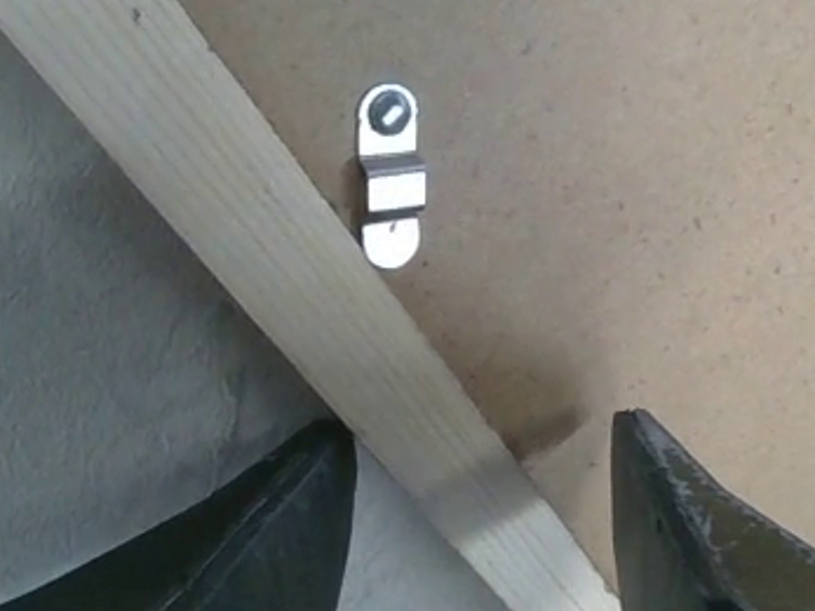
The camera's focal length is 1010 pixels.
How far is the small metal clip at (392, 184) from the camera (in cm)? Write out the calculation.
Physical span ≈ 2.4 cm
Edge pixels: (389, 83), (395, 266)
Span in pixels = √((395 − 389)² + (266 − 83)²) = 183 px
Distance = focal length × physical span / span in pixels = 1010 × 2.4 / 183 = 13.2 cm
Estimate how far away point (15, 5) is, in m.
0.094
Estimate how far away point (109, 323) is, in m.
0.127
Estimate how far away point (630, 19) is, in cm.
13.9
